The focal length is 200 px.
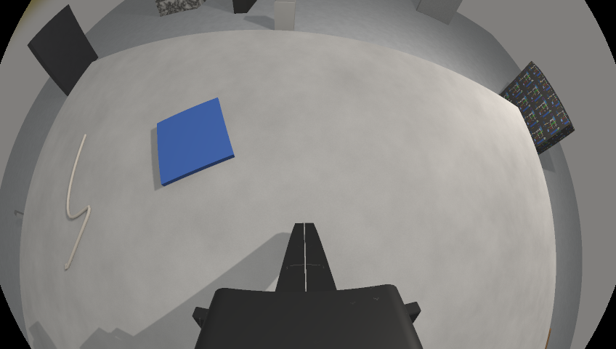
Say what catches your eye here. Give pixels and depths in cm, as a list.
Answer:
- tile [192, 142]: 14.5 cm

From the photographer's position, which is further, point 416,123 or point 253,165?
point 416,123

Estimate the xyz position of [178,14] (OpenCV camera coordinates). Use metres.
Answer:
(-1.365, -1.678, 1.360)

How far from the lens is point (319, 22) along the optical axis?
1321 millimetres

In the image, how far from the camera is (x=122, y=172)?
13.3 centimetres

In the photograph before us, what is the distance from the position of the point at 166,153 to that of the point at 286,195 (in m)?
0.107

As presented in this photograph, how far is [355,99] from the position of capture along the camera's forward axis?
0.182 meters

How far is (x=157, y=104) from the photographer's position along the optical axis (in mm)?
163

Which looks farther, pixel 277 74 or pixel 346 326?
pixel 277 74

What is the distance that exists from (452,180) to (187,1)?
2532 mm

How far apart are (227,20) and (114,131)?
1742 mm

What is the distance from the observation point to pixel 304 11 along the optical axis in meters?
1.393

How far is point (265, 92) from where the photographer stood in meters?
0.176

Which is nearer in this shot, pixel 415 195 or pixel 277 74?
pixel 415 195

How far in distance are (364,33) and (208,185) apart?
1.737 metres

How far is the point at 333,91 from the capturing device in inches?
7.23

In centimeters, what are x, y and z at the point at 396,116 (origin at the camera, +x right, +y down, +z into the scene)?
(8.7, -5.6, 18.1)

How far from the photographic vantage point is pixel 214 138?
0.148 m
